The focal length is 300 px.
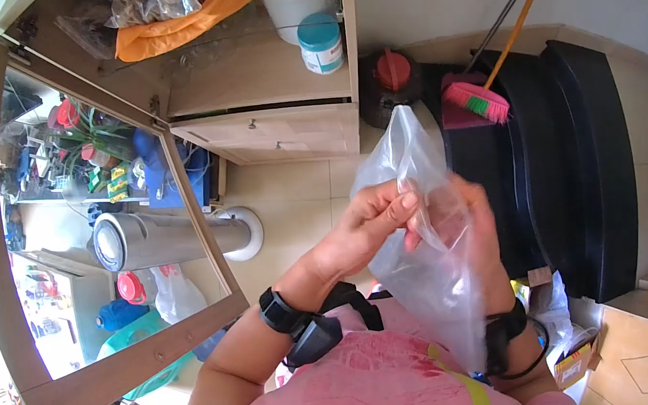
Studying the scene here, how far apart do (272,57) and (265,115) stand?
181 millimetres

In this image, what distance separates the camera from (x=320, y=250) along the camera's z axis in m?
0.303

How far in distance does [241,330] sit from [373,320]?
220mm

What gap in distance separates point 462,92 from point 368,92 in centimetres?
47.7

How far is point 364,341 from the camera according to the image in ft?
1.174

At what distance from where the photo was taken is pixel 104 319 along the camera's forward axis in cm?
125.4

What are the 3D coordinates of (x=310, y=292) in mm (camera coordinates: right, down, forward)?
(-15, 97, 310)

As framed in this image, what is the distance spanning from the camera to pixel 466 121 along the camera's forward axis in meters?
1.403

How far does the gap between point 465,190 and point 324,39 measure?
0.512 meters

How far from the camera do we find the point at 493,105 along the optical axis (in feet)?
4.115

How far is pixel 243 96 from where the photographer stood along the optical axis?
82.6cm

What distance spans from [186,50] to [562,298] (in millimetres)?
1812

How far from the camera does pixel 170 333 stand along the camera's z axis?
44.7cm

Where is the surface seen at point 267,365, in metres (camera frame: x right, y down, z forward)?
(-0.068, 0.202, 0.322)

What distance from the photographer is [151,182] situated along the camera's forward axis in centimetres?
117.7

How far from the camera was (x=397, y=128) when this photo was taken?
26.4cm

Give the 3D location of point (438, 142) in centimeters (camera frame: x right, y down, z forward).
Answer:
(61.6, -31.7, 149.7)
